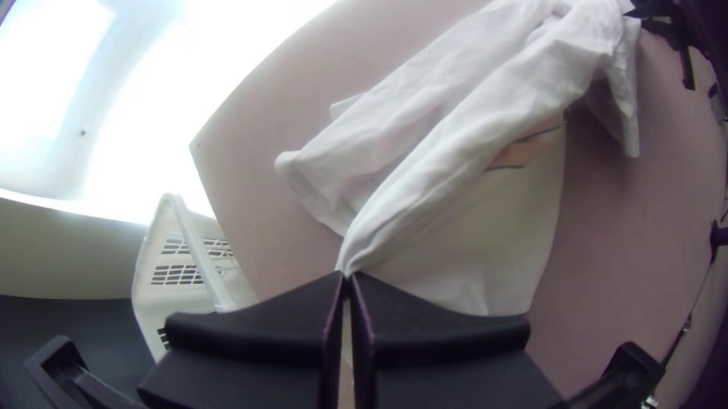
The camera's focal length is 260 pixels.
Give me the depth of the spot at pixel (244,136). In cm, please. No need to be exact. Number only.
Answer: 35
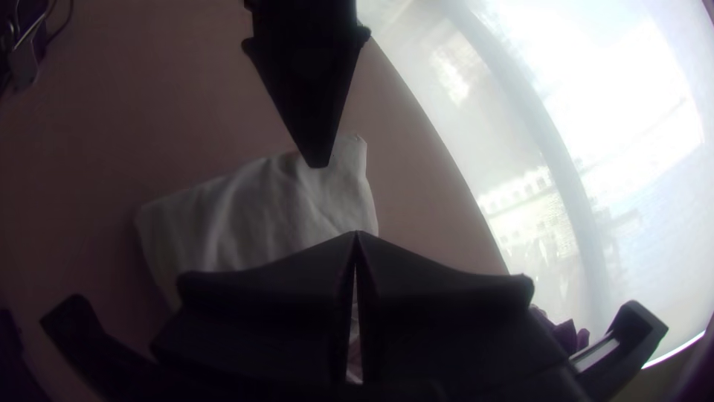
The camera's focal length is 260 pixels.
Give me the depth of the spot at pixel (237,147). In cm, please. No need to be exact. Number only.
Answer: 25
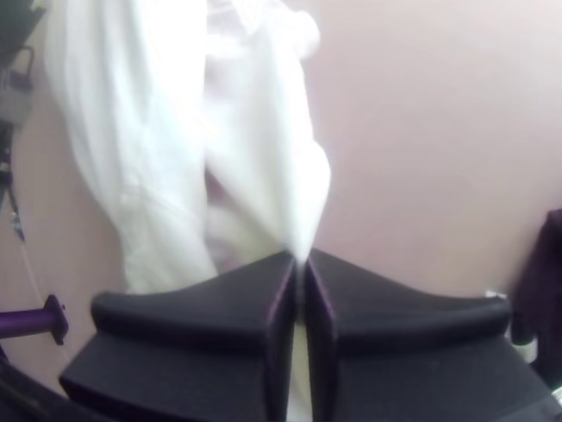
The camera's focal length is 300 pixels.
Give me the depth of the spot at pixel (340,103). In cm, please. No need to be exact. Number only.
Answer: 17
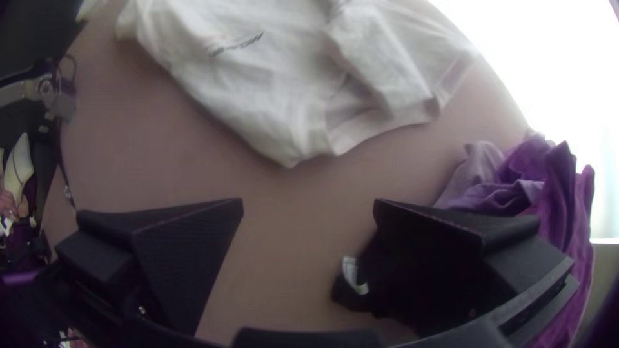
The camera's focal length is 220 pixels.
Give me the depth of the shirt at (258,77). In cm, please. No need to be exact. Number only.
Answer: 25
